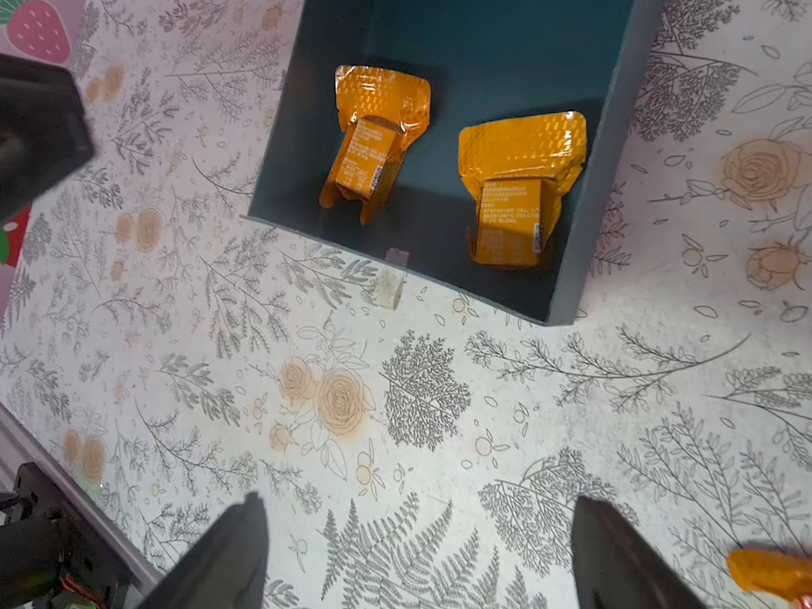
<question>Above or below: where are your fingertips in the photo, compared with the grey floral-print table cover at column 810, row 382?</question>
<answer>below</answer>
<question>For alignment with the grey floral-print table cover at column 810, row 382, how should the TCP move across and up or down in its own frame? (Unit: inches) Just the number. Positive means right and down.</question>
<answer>+6.3, +1.4</answer>
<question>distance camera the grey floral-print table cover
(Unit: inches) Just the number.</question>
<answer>7.4</answer>
